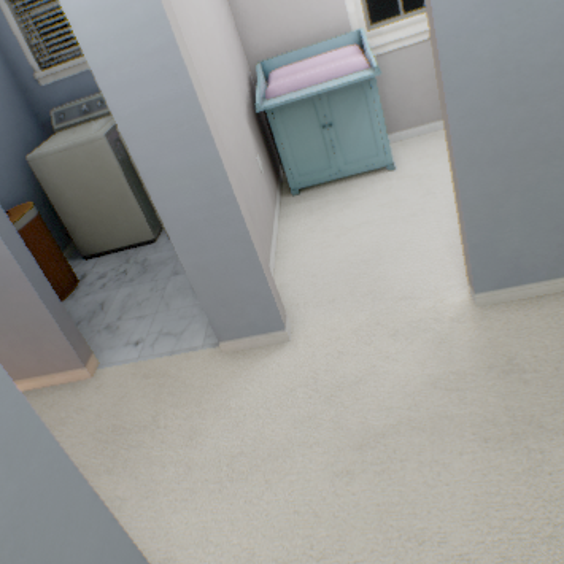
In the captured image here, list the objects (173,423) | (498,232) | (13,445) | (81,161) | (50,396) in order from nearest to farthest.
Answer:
(13,445)
(498,232)
(173,423)
(50,396)
(81,161)

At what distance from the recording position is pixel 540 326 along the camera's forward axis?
7.48 ft

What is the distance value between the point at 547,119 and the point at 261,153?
210cm

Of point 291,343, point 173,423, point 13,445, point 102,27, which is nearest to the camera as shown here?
point 13,445

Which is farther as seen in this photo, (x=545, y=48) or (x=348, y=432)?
(x=348, y=432)

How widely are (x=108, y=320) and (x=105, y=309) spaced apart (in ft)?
0.52

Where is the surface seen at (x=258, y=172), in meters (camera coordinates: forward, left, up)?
(3.41, 0.17, 0.76)

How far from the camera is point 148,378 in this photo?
8.96 feet

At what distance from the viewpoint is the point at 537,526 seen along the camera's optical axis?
1.67 metres

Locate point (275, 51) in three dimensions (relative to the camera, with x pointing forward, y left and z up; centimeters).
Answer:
(388, 6, 183)

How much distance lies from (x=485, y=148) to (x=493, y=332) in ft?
2.66

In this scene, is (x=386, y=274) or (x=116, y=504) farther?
(x=386, y=274)

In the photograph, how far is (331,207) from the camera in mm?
3686

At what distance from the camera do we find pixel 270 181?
380 cm

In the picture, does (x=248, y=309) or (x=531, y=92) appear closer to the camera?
(x=531, y=92)

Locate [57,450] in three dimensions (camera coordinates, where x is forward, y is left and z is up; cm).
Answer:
(124, 55, -40)

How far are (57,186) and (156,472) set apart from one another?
2525 mm

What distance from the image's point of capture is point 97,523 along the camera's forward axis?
1.35 m

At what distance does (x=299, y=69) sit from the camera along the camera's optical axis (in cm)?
372

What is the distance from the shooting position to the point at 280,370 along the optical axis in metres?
2.50

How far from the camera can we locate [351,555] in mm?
1748

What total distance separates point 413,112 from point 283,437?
3.02m

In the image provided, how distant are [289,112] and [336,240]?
3.49 ft
